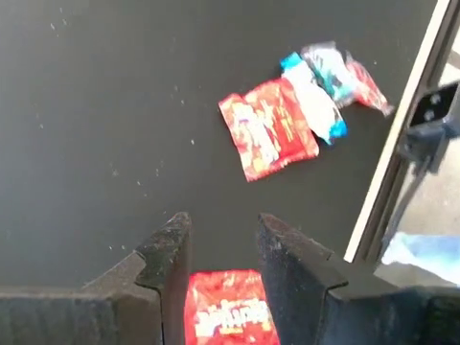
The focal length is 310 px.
The horizontal offset in the image from the tool tip to the red candy packet at (227,314) is 14 millimeters right.
Counting only the direction the gripper points, the red candy packet at (227,314) is ahead of the jaw tips by 109 millimeters.
Relative to where the jaws point in the wrist view, the red candy packet at (227,314) is 145 millimeters down.
